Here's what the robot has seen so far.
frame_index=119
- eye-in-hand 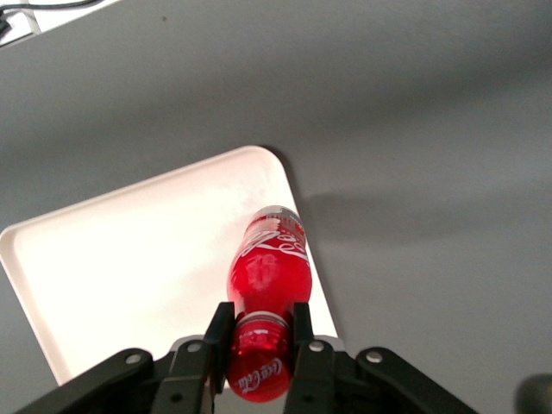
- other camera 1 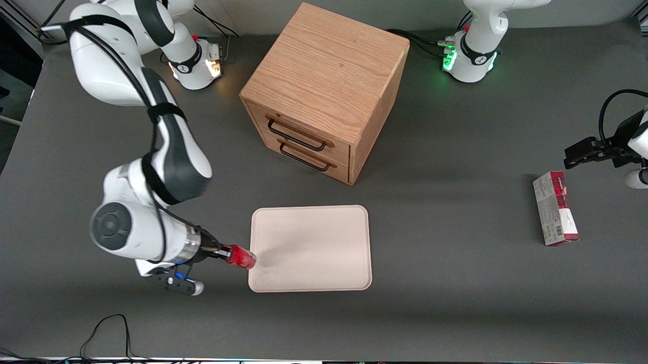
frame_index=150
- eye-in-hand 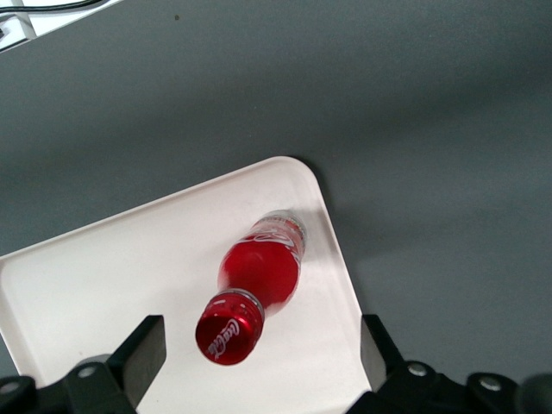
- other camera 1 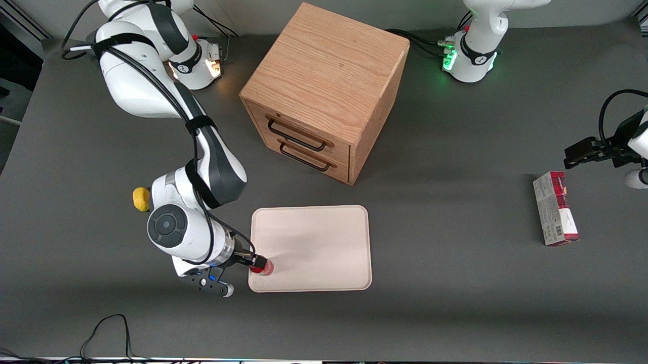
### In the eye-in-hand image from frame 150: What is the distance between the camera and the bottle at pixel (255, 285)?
Depth: 17.3 centimetres.

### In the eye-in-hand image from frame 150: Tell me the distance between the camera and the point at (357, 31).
Roughly 28.0 centimetres from the viewpoint.

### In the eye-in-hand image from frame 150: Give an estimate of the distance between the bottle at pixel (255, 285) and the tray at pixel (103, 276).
About 23.2 centimetres.

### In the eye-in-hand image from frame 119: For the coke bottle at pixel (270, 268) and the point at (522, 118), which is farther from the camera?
The point at (522, 118) is further away.

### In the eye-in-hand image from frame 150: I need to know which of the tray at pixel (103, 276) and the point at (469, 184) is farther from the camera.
Farther: the tray at pixel (103, 276)

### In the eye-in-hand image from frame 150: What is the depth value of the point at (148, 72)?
The point at (148, 72) sits about 30.1 centimetres away.

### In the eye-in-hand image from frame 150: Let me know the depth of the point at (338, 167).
29.7 centimetres.

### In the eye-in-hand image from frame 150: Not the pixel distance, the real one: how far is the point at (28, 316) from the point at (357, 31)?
Close to 42.9 centimetres.

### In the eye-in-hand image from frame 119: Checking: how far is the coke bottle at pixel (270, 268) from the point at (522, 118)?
They're about 29.8 centimetres apart.

